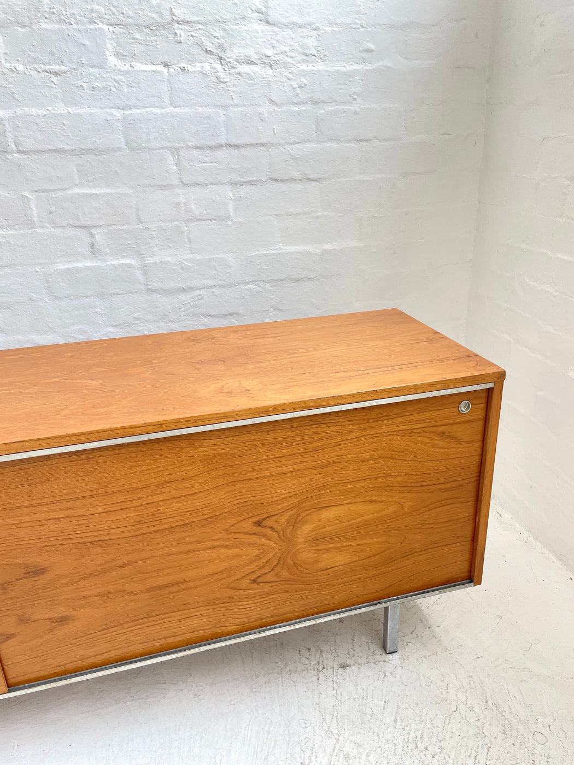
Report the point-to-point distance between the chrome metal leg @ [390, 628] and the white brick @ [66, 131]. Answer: approx 1.24 metres
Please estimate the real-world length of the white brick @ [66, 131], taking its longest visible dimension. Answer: Around 0.23 metres, longest side.
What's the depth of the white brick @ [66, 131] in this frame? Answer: I'd say 2.14 metres.
